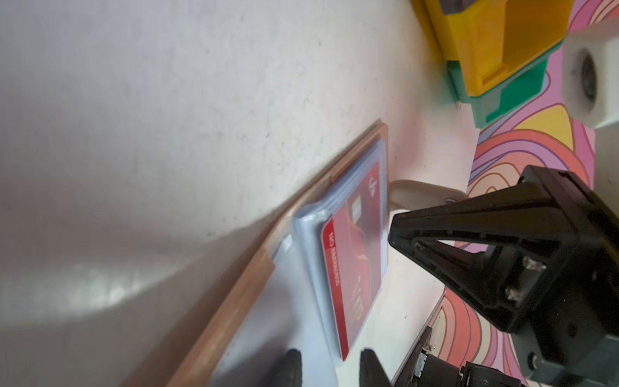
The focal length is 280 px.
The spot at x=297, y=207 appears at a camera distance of 10.1 cm.
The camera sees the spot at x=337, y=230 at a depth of 11.0 cm.
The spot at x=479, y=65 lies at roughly 18.2 cm from the camera.
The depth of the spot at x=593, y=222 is 12.3 cm.
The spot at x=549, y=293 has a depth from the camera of 12.3 cm.
